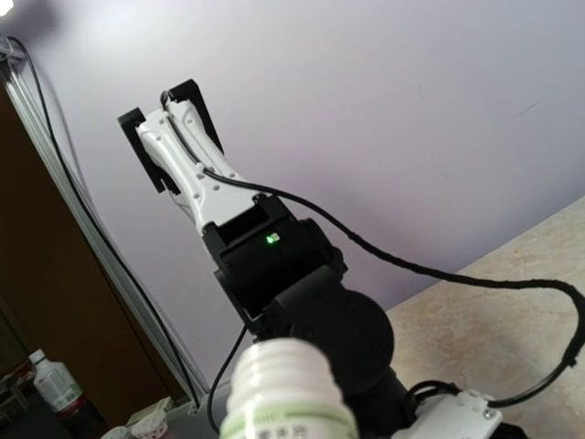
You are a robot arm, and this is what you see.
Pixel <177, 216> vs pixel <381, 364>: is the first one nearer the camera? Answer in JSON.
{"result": false}
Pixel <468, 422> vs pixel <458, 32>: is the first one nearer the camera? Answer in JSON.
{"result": true}
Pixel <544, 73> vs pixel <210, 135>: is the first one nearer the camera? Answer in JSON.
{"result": false}
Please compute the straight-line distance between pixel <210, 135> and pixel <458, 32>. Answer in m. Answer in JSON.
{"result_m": 0.510}
